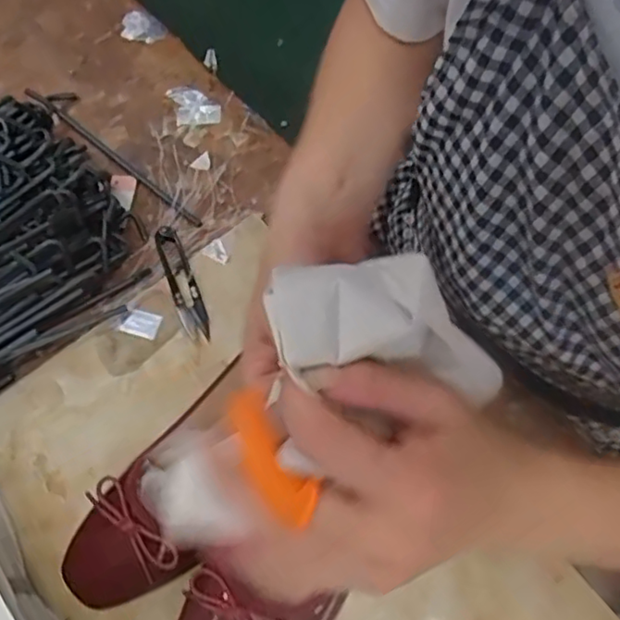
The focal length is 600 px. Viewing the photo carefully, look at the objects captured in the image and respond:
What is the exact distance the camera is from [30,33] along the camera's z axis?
620 mm

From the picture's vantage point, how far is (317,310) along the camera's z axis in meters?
0.239

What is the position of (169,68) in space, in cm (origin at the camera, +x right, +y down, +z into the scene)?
(-13.5, -23.3, 58.3)

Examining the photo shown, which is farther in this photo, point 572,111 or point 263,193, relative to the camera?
point 263,193

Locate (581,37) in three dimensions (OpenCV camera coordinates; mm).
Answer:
(102, -102, 227)

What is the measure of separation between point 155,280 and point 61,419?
0.128m

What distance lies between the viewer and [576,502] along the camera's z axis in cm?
27.6

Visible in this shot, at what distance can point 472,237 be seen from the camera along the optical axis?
31.9cm

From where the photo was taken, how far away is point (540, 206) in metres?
0.278

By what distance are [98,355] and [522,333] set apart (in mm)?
311

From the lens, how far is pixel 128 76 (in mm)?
586

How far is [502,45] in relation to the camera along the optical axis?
0.257 m

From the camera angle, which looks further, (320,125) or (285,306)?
(320,125)

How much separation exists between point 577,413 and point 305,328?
29.4cm

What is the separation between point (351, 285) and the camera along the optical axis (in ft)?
0.794

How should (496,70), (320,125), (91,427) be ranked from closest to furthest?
(496,70) < (320,125) < (91,427)

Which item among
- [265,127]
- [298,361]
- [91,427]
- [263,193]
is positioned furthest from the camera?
[265,127]

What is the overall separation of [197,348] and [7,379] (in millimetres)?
154

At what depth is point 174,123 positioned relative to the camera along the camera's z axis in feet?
1.818

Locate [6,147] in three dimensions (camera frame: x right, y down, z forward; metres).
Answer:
(-0.259, -0.139, 0.516)

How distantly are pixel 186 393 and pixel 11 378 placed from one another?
0.145m

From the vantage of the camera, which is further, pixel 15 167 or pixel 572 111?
pixel 15 167

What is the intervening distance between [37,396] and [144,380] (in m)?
0.083
